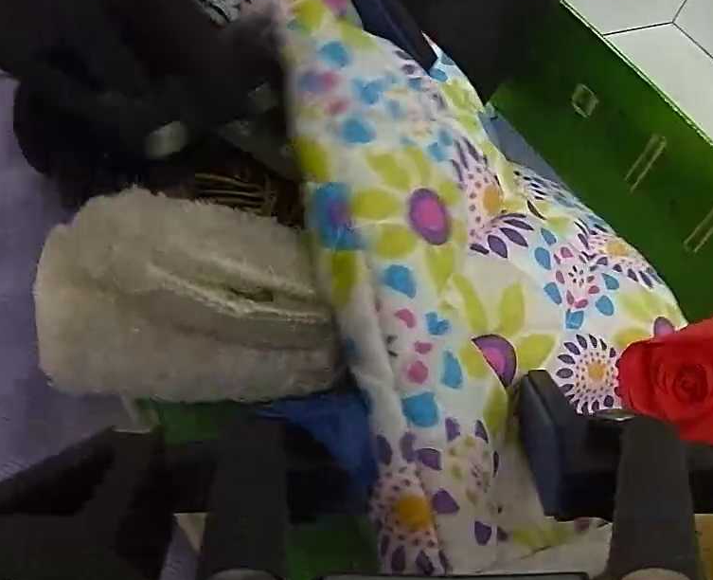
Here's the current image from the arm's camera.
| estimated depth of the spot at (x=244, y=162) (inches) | 8.6 |
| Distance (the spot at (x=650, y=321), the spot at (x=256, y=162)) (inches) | 5.0 |
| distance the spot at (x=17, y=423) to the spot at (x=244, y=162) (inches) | 4.2 |
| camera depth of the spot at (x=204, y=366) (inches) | 6.2 |
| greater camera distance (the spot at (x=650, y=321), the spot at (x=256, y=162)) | spot at (x=256, y=162) |
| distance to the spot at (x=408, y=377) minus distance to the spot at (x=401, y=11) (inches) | -1.4 |
